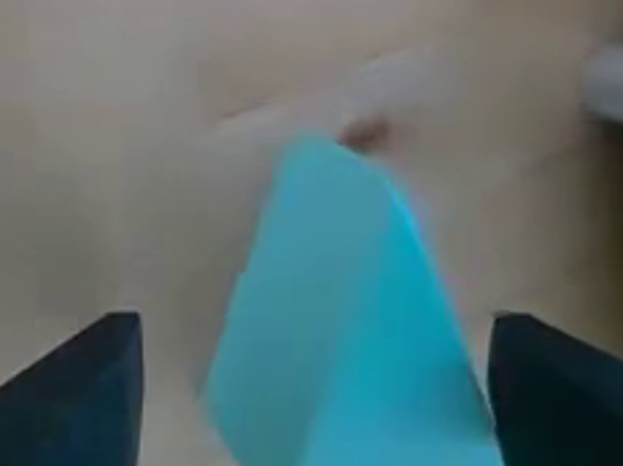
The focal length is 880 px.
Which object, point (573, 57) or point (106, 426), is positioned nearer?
point (106, 426)

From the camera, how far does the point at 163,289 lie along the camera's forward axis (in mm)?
125

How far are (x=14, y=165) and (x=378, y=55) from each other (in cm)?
5.5

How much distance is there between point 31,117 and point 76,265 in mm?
22

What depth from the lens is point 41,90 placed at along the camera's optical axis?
11.1 cm

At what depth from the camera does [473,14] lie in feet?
0.439

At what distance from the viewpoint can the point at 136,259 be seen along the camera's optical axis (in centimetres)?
12.2

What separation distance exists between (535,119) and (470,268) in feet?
0.086

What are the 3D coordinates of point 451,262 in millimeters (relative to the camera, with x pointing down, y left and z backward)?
(5, -22, -142)

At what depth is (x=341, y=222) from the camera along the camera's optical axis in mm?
109

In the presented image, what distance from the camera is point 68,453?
73 mm

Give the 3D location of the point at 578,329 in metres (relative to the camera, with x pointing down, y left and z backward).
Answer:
(0.017, -0.047, -0.157)

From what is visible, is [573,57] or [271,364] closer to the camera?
[271,364]

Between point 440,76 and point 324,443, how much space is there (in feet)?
0.199

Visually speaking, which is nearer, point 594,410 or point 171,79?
point 594,410

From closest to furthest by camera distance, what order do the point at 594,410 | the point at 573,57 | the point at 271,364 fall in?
1. the point at 594,410
2. the point at 271,364
3. the point at 573,57

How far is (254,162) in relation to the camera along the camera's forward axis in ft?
0.412

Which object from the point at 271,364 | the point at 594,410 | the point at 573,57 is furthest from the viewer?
the point at 573,57

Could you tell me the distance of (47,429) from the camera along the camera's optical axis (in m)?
0.071

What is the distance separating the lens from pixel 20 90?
11.0 centimetres

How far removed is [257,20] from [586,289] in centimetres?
7.6

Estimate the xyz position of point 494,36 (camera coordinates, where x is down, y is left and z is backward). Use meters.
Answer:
(-0.031, -0.028, -0.136)

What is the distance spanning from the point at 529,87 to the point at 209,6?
5.5 centimetres
